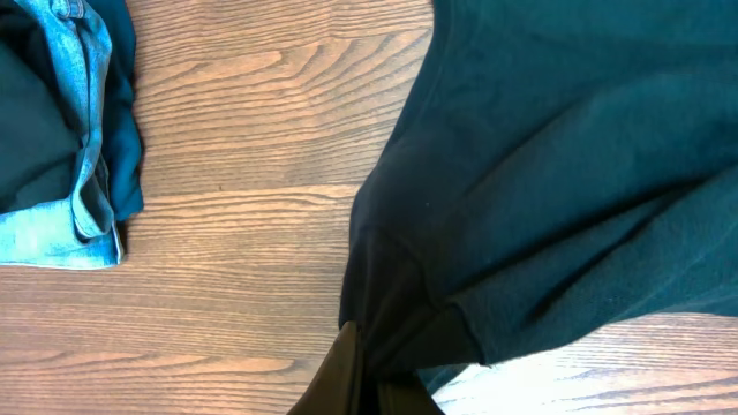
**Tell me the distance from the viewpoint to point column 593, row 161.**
Approximately 27.0 cm

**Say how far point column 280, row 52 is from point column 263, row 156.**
Approximately 9.3 cm

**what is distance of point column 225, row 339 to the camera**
Approximately 36.3 cm

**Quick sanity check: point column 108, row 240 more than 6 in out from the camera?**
Yes

